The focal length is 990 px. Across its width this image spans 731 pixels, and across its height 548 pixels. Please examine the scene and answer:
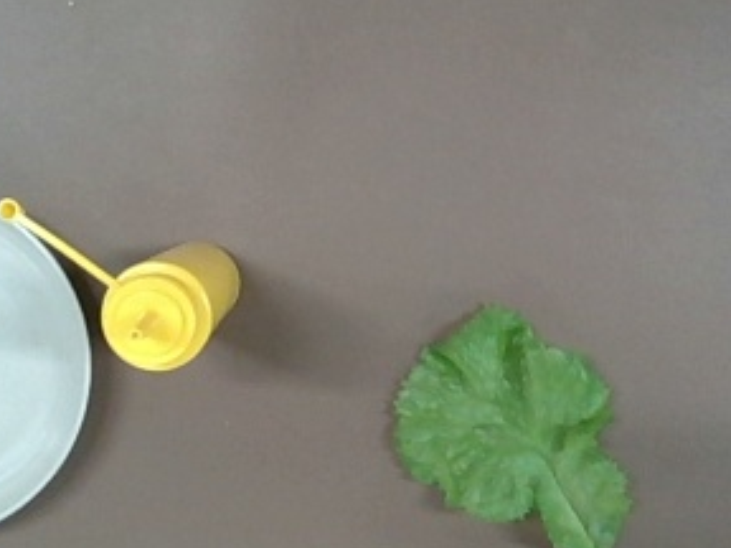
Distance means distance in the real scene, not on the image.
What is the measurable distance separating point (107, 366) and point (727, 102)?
390 millimetres

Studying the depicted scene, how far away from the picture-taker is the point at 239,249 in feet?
1.85

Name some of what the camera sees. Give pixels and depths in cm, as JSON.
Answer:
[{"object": "lettuce", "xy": [516, 432], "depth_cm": 56.7}]

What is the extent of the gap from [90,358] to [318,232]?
0.485ft

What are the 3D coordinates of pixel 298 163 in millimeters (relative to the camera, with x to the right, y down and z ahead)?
(-38, -63, 562)

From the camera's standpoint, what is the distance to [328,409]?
1.889 feet

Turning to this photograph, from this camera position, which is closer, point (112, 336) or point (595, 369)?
point (112, 336)

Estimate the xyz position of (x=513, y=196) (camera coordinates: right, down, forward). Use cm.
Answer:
(8.6, -4.5, 56.7)

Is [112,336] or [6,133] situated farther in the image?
[6,133]

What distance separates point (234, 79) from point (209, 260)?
112 mm

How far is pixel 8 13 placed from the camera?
0.55 metres

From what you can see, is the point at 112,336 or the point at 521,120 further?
the point at 521,120

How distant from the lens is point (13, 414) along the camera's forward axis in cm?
56.5

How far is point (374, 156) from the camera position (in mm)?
563

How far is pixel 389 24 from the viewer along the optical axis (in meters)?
0.56

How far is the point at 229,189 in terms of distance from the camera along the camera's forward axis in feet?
1.84

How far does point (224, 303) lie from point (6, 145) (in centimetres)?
16.8

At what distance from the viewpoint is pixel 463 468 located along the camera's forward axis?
0.57 meters
